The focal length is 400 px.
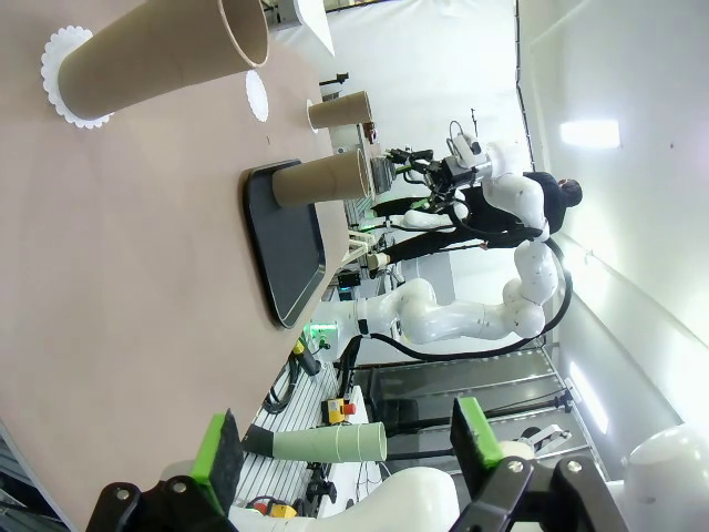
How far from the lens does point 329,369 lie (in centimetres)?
132.4

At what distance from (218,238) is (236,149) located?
17.1cm

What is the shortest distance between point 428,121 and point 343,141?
977 mm

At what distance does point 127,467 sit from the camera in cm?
25.6

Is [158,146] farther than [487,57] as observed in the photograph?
No

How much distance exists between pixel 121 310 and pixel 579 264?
10.665 feet

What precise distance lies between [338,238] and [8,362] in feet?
3.263

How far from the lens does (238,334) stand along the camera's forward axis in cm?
49.6

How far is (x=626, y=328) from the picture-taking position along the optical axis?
2.249 meters

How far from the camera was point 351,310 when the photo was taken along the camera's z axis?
1147 mm

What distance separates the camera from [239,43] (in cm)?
25.2

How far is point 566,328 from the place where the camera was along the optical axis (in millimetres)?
3279

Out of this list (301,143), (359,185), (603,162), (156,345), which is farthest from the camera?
(603,162)

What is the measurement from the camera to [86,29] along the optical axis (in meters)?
0.248

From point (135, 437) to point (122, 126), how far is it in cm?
26.7

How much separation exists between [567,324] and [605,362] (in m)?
0.659

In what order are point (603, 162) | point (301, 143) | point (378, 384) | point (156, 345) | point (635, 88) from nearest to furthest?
point (156, 345), point (301, 143), point (635, 88), point (603, 162), point (378, 384)

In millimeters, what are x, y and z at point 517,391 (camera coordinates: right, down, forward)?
(1529, 1049, 3286)

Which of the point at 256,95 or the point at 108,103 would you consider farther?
the point at 256,95

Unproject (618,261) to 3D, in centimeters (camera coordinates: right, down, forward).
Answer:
(182.7, -9.2, 228.5)

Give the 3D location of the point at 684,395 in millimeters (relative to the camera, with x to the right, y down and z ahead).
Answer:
(1903, 680, 1624)

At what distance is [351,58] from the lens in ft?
8.768

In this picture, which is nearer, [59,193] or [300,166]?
[59,193]
